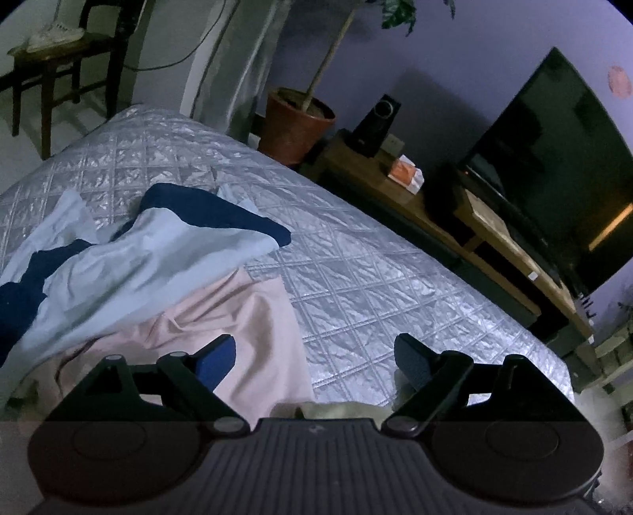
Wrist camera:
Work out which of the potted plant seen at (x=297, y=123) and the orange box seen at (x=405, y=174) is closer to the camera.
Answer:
potted plant
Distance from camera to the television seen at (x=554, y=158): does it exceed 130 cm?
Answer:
no
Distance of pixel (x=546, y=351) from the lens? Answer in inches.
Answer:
22.5
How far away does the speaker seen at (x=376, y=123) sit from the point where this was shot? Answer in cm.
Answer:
97.9
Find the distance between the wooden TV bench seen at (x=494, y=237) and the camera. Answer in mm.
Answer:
896
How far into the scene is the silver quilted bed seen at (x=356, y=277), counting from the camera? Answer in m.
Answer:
0.412
